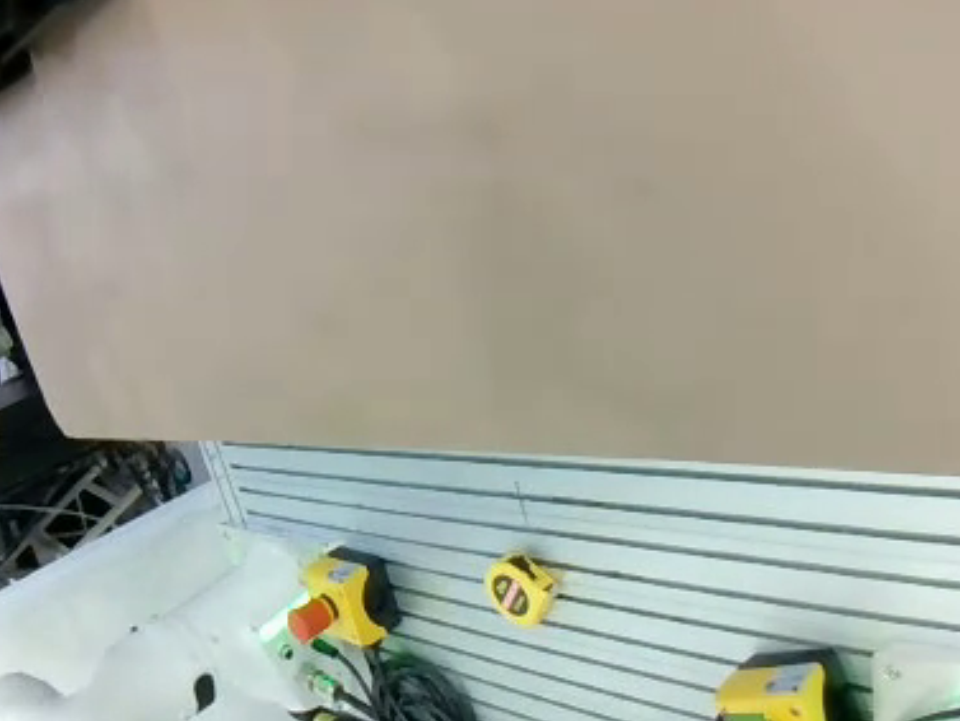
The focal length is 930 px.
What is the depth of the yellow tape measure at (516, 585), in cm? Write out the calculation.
Physical size ≈ 5.7 cm
Endpoints: (495, 564), (543, 612)
Apparent size = √((543 − 495)² + (612 − 564)²) = 68 px
Depth = focal length × physical size / apparent size = 930 × 5.7 / 68 = 78.0 cm
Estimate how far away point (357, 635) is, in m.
0.909
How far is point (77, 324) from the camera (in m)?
0.871
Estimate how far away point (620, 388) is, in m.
0.439
